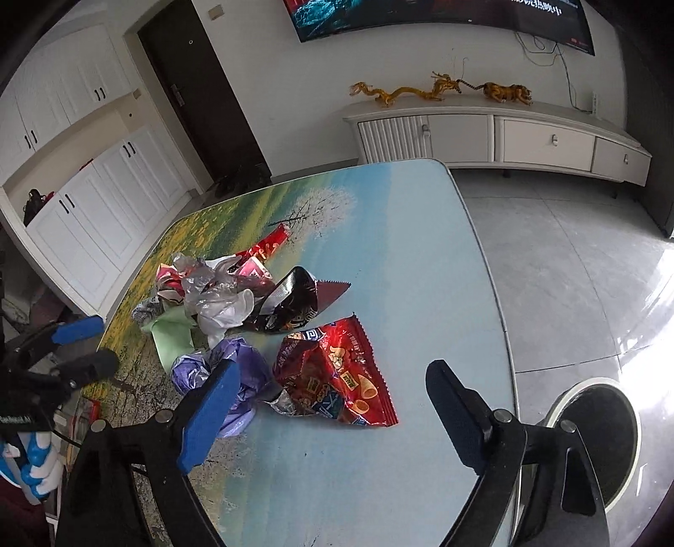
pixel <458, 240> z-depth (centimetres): 23
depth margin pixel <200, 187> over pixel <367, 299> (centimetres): 183
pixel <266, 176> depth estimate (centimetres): 161
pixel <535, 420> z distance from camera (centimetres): 42
